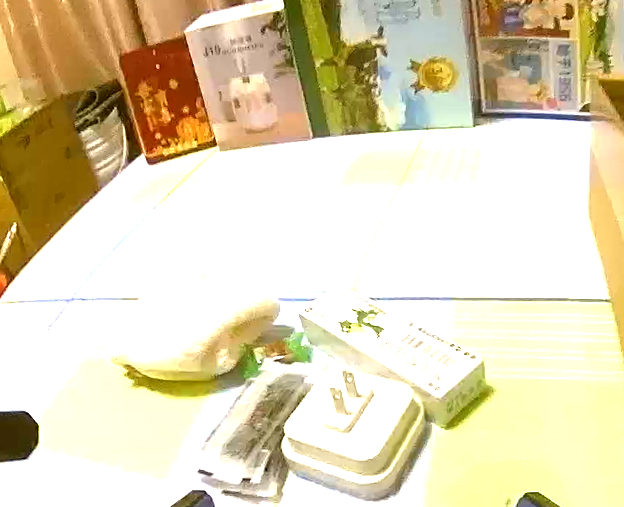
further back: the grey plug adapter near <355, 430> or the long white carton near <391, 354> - The long white carton
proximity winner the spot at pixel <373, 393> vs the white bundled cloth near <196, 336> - The spot at pixel <373, 393>
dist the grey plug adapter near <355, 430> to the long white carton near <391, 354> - 0.060 metres
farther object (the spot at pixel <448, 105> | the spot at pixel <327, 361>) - The spot at pixel <448, 105>
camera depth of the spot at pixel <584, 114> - 0.603 metres
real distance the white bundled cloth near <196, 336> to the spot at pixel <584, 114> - 0.540 metres
